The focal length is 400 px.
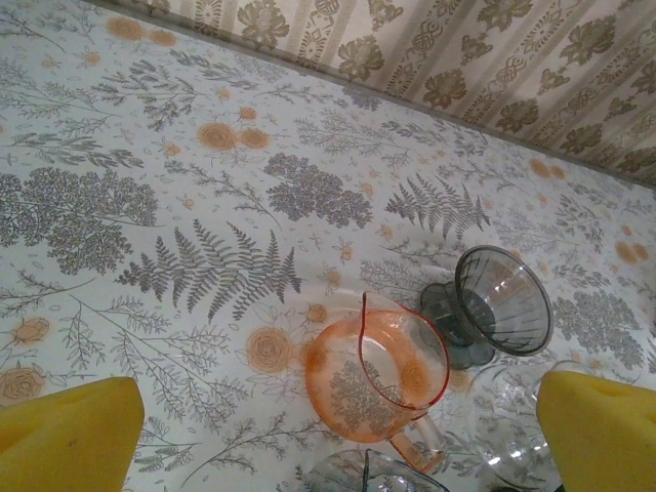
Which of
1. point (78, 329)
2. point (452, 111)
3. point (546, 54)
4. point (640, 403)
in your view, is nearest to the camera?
point (640, 403)

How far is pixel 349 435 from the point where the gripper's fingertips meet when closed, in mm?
261

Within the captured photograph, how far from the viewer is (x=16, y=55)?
0.393m

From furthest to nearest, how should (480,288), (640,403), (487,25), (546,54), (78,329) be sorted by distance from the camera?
(546,54), (487,25), (480,288), (78,329), (640,403)

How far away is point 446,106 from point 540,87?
141mm

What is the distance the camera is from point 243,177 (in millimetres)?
419

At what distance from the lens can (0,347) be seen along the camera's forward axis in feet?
0.901

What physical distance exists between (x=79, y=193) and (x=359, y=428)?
12.44 inches

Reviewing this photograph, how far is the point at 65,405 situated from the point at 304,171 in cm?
39.6

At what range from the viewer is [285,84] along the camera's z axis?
51.6cm

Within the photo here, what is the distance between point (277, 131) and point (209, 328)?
248 mm

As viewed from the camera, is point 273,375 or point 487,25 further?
point 487,25

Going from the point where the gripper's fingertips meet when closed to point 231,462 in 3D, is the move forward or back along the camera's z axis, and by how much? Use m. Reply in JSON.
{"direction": "forward", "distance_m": 0.196}

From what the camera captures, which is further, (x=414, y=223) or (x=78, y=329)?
(x=414, y=223)

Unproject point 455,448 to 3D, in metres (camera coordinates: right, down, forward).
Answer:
(0.112, 0.181, 0.356)

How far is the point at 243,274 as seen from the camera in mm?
367

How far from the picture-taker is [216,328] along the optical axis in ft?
1.095

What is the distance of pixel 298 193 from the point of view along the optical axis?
0.435 metres

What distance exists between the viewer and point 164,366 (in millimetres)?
306

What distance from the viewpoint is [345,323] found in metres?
0.356

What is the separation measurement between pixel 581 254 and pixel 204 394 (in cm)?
53.4

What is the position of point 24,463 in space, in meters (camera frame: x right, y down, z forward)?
(-0.047, 0.033, 0.061)

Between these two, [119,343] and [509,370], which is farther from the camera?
[509,370]

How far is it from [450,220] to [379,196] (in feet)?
0.322

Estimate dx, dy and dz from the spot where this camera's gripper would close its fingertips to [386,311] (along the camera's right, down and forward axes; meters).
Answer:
(0.042, 0.016, 0.219)

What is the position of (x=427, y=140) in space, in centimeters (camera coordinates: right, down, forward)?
(13.7, -15.0, 56.5)

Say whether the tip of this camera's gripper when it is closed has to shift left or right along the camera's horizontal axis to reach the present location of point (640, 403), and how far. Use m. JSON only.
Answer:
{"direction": "right", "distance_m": 0.055}
